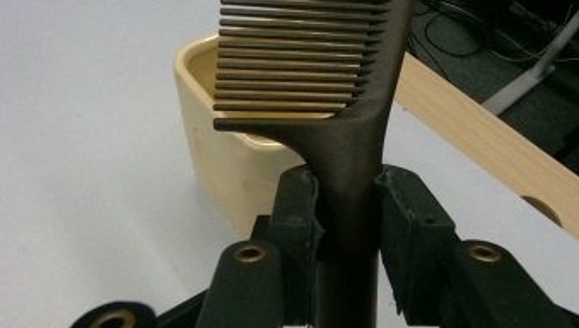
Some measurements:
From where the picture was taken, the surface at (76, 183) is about 26.5cm away.
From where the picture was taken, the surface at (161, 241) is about 24.5cm away.
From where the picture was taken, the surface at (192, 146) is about 21.8cm away.
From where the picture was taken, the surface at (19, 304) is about 21.7cm away.
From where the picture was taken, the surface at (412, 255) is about 7.2cm away.
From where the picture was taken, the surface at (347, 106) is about 9.4cm away.
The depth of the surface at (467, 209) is 27.7cm.
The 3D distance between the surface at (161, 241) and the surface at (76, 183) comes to 7.6cm.
